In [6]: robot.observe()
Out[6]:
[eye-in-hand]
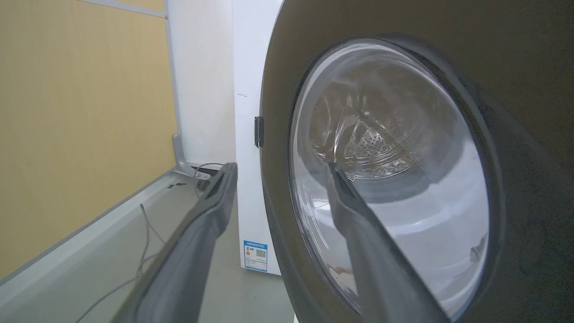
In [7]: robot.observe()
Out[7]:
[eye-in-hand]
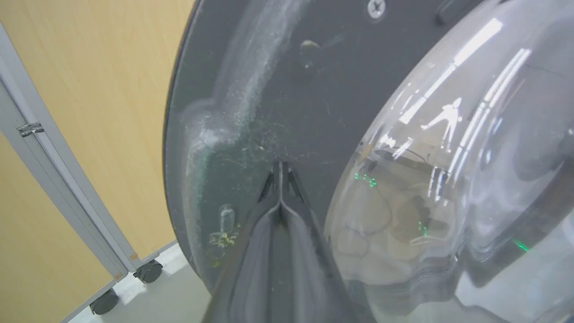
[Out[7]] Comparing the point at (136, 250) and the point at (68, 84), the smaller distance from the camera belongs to the point at (68, 84).
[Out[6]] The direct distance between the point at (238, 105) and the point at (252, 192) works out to 8.3 inches.
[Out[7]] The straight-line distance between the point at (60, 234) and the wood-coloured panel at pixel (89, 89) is 10.7 inches.
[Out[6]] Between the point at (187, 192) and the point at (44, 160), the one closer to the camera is the point at (44, 160).
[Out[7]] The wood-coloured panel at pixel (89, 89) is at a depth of 14.1 inches.
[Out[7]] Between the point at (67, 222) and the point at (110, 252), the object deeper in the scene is the point at (110, 252).
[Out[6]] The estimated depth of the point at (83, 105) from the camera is 26.0 inches.
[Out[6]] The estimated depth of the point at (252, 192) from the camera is 21.1 inches.
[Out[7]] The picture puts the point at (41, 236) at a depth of 15.4 inches.
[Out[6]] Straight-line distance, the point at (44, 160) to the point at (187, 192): 21.7 inches.
